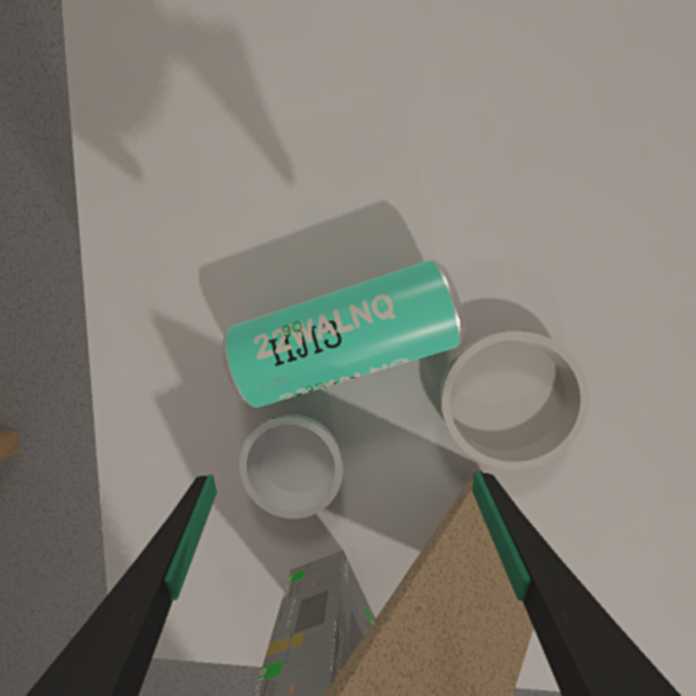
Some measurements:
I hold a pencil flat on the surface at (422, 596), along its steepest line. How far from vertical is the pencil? ~39°
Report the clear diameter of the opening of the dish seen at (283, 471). ~5.8 centimeters
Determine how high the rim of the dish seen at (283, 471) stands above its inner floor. ~1.8 centimeters
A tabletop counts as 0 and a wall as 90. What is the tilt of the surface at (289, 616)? ~90°
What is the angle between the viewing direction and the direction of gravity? ~6°
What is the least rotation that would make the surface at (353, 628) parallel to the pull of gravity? ~0°
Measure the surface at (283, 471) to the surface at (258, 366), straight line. ~9.4 centimeters
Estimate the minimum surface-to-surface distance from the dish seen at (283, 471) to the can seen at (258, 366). ~1.1 centimeters
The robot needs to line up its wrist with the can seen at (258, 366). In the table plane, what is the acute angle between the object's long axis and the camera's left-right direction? ~18°
